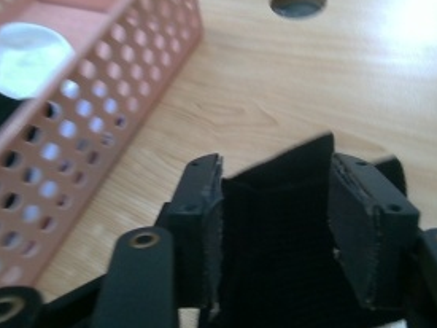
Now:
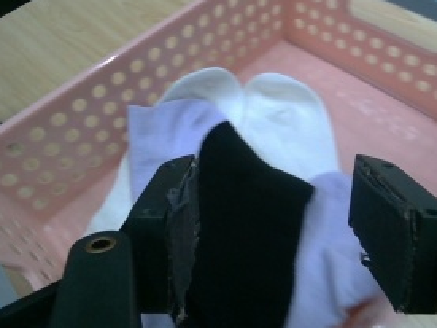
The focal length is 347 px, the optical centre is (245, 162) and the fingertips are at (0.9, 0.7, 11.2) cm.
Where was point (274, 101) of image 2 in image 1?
[24, 50]
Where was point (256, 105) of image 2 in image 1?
[7, 59]
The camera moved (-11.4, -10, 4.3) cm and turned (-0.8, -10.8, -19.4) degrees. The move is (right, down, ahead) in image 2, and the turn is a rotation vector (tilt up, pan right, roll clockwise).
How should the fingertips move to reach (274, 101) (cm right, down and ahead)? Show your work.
In image 1: (24, 50)
Lens distortion: small
Corrected for the turn = (24, 50) rotated by (0.8, 10.8, 19.4) degrees = (150, 3)
Disparity in x = 150 − 274 = -124 px
Pixels from centre = 150 − 245 = -95 px
Depth = (focal length × move right − pixels from centre × move ahead) / disparity = (347 × (-11.4) − (-95) × 4.3) / (-124) = (-3955.8 − (-408.5)) / (-124) = -3547.3 / (-124) = 28.6 cm
Right of the camera = (x − centre x) × depth / focal length = (274 − 245) × 28.6 / 347 = 2.4 cm
Down from the camera = (y − centre y) × depth / focal length = (101 − 162) × 28.6 / 347 = -5.0 cm
Offset = (right, down, depth) − fingertips = (2.4, -5.0, 28.6) − (0.9, 0.7, 11.2) = (1.5, -5.7, 17.4) cm
Would the fingertips close on that exact spot? no
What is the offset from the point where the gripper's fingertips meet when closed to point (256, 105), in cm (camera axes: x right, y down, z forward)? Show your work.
In image 1: (7, 59)
Lens distortion: small
Corrected for the turn = (7, 59) rotated by (0.8, 10.8, 19.4) degrees = (134, 7)
Disparity in x = 134 − 256 = -122 px
Pixels from centre = 134 − 245 = -111 px
Depth = (focal length × move right − pixels from centre × move ahead) / disparity = (347 × (-11.4) − (-111) × 4.3) / (-122) = (-3955.8 − (-477.3)) / (-122) = -3478.5 / (-122) = 28.5 cm
Right of the camera = (x − centre x) × depth / focal length = (256 − 245) × 28.5 / 347 = 0.9 cm
Down from the camera = (y − centre y) × depth / focal length = (105 − 162) × 28.5 / 347 = -4.7 cm
Offset = (right, down, depth) − fingertips = (0.9, -4.7, 28.5) − (0.9, 0.7, 11.2) = (0.0, -5.4, 17.3) cm
Would the fingertips close on that exact spot? no
